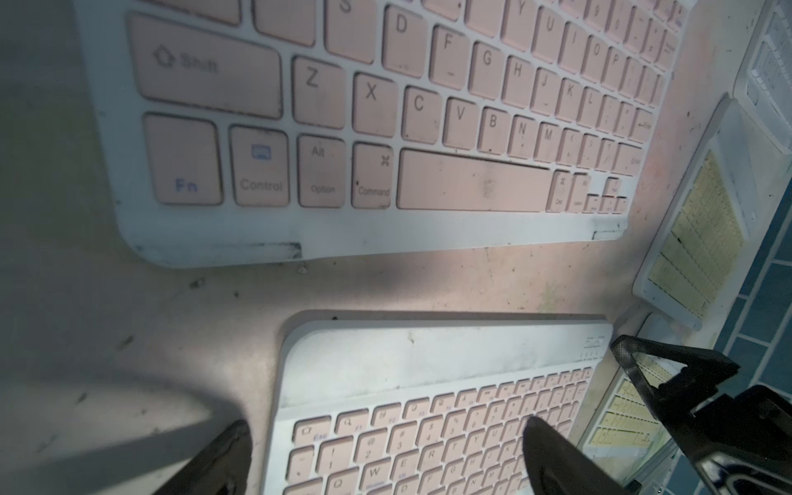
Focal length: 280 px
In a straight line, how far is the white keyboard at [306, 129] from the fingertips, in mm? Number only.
90
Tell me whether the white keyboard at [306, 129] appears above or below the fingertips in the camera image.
above
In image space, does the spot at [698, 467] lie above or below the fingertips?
below
